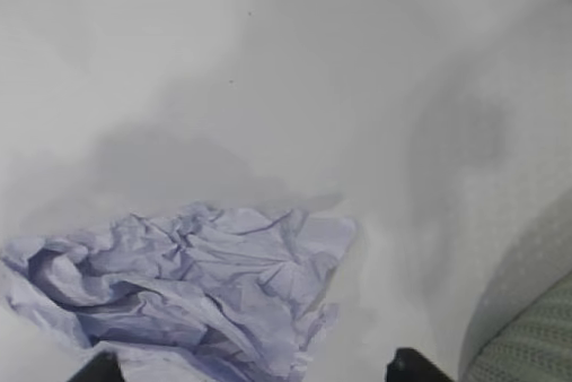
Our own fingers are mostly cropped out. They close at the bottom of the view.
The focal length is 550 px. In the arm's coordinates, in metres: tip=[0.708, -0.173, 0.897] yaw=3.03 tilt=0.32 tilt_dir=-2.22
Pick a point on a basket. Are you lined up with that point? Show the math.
Basket: pixel (562, 361)
Going straight down, the gripper lands at: (208, 279)
Offset right in the picture ~ 0.111 m
Offset up in the picture ~ -0.021 m
Picture right, in the arm's axes = (cos(yaw), sin(yaw)) = (cos(3.03), sin(3.03)) = (-0.994, 0.111)
Picture up, in the arm's axes = (-sin(yaw), cos(yaw)) = (-0.111, -0.994)
Move = offset right * picture right + offset up * picture up = 0.111 * (-0.994, 0.111) + (-0.021) * (-0.111, -0.994) = (-0.108, 0.033) m
Goal = tip + move = (0.708, -0.173) + (-0.108, 0.033) = (0.600, -0.140) m
Distance to move = sqrt((-0.108)**2 + 0.033**2) = 0.113 m
Lined up (within 0.02 m)? 0.113 >= 0.02, so no
